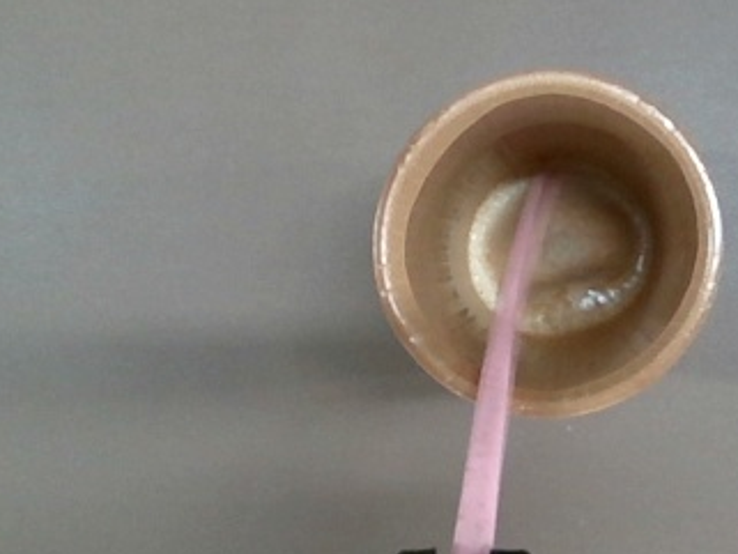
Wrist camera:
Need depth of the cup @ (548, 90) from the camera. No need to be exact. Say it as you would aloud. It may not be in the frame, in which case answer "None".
Twenty-one centimetres
